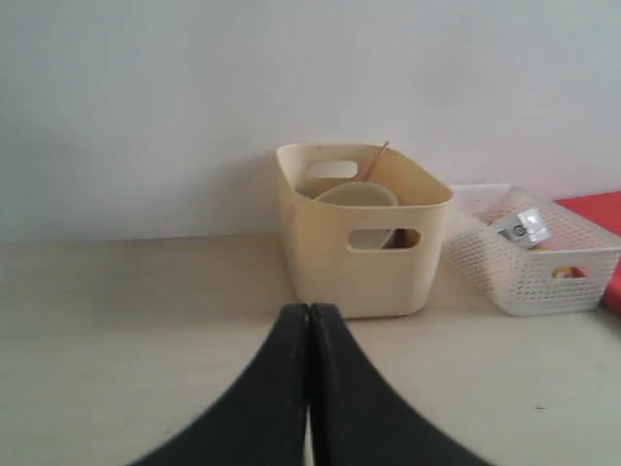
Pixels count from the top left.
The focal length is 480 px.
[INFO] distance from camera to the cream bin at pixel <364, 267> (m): 0.49
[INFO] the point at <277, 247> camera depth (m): 0.68
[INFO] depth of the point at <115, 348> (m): 0.47
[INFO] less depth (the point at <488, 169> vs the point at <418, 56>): point at <418, 56>
